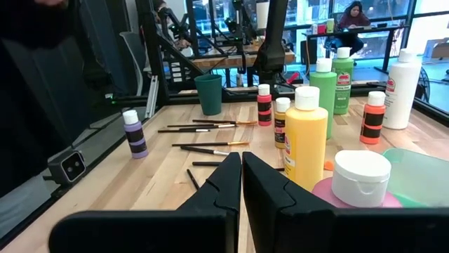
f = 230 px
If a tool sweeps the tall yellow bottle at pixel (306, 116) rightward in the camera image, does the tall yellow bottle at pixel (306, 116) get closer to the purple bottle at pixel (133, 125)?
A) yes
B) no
B
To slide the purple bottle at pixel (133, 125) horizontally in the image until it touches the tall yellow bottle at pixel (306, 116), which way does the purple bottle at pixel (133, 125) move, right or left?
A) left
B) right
B
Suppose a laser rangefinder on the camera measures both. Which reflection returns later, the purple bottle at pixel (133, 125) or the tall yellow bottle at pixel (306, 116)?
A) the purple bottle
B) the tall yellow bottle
A
